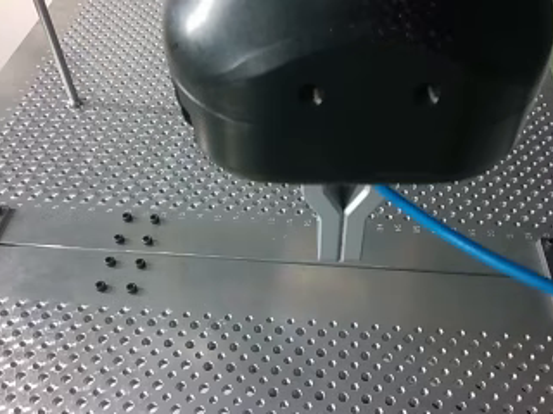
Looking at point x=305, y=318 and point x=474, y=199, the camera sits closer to point x=305, y=318.
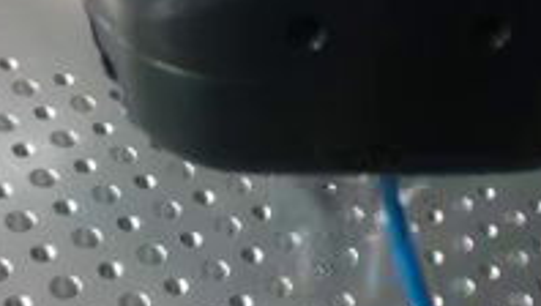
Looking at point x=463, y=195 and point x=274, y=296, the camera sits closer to point x=274, y=296.
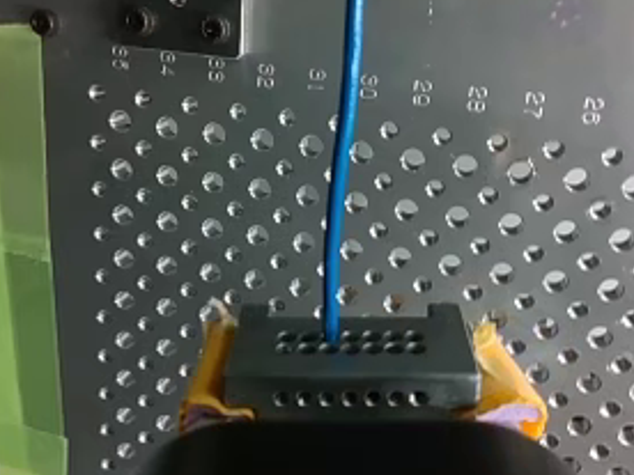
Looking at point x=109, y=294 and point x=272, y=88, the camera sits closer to point x=272, y=88.
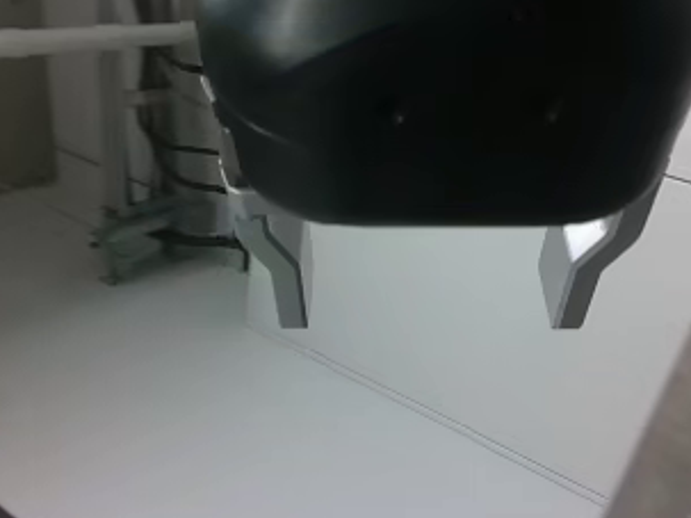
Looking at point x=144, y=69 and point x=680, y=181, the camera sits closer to point x=680, y=181.
